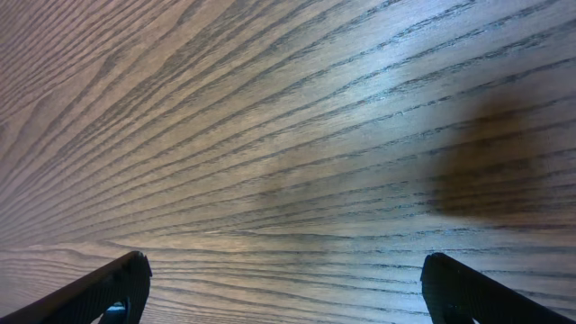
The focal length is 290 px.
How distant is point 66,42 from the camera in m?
0.20

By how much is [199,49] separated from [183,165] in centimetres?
6.6

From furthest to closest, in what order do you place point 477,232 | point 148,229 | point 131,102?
point 148,229 > point 131,102 > point 477,232

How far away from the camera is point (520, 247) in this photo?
4.08 inches

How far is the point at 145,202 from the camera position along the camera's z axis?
0.642 ft

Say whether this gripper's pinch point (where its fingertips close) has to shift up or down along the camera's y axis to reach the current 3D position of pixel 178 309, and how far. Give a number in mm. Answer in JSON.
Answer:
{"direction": "down", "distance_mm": 71}

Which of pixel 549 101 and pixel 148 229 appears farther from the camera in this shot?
pixel 148 229

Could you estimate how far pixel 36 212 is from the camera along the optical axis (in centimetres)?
27.6

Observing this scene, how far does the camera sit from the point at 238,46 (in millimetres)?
137

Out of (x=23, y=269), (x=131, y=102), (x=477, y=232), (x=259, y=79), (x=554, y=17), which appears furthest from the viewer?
(x=23, y=269)

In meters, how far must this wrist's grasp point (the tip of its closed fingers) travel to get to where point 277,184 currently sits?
0.06

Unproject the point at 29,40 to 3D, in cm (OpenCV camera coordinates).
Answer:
(-19.1, -9.0, 21.6)

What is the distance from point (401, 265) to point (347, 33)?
99 millimetres

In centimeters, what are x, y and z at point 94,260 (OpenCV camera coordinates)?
(-16.2, 8.5, 24.6)

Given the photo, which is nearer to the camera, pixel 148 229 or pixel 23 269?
pixel 148 229

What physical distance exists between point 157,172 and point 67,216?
0.13 meters

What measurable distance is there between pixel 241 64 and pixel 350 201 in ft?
0.27

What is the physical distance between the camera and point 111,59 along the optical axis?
179mm

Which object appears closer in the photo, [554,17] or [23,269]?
[554,17]

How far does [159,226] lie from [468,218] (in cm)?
17.7

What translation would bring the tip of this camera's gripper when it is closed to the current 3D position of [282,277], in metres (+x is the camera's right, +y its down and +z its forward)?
(-0.002, 0.028, 0.062)

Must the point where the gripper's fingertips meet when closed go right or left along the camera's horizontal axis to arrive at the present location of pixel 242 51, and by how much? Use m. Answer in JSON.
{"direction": "left", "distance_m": 0.020}

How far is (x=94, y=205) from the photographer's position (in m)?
0.23

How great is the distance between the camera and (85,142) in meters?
0.21

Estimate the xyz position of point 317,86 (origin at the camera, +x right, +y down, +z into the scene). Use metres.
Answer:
(0.014, -0.031, 0.124)

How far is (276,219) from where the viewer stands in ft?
0.49

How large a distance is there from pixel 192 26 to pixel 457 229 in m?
0.15
